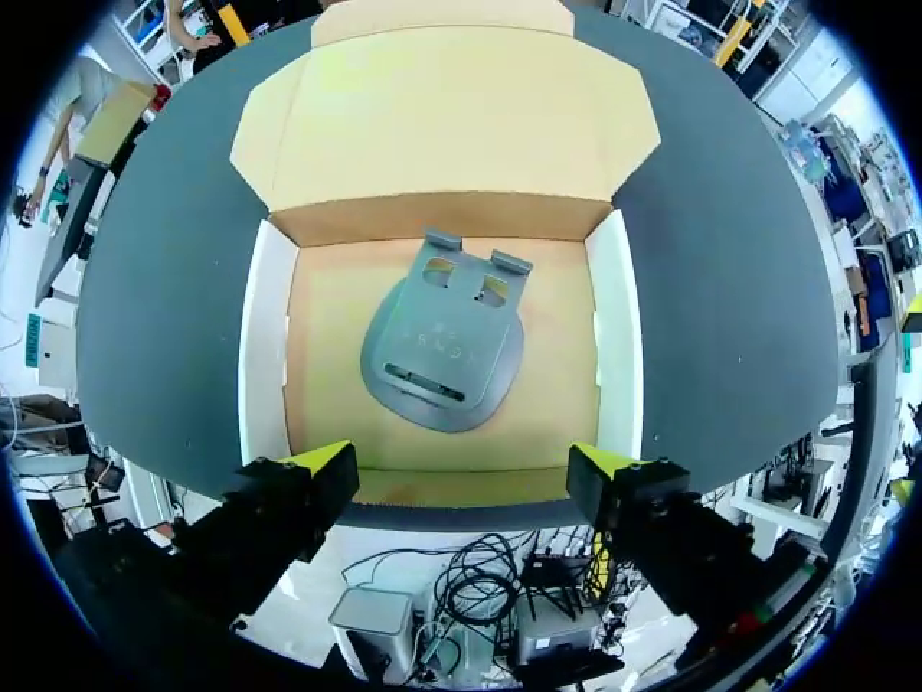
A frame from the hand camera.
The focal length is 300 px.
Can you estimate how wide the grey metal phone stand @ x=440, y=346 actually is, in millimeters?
82 mm
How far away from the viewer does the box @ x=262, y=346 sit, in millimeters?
143 mm
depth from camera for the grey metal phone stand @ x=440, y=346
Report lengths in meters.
0.145 m
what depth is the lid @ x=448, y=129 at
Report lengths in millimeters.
131 mm
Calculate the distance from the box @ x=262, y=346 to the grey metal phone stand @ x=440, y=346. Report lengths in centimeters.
10.0 cm
